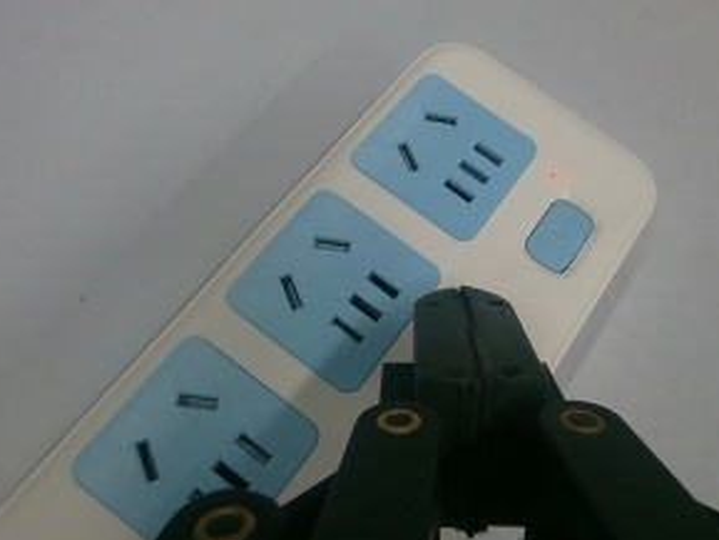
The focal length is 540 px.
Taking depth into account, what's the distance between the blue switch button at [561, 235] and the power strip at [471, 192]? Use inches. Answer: Looks like 0.9 in.
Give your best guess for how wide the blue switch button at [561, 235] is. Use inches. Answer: Around 0.4 in across.
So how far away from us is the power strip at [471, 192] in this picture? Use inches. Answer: Roughly 5.0 in.
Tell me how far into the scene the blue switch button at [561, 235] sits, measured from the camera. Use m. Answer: It's roughly 0.127 m from the lens.
